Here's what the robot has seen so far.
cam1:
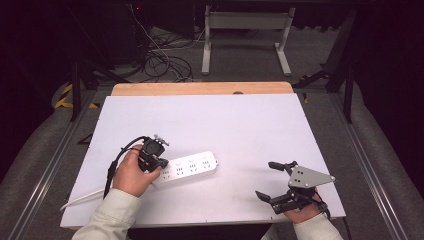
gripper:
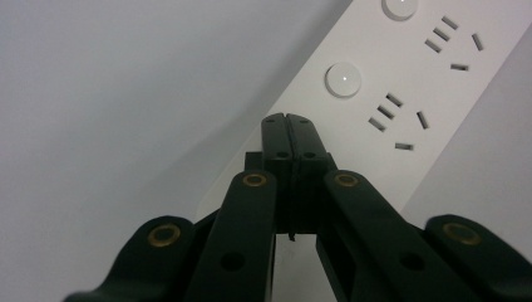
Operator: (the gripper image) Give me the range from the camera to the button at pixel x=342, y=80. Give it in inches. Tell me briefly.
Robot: The button at pixel x=342, y=80 lies at roughly 4.5 inches from the camera.
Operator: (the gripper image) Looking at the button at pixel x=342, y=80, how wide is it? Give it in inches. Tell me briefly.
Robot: From the image, the width of the button at pixel x=342, y=80 is estimated at 0.6 inches.
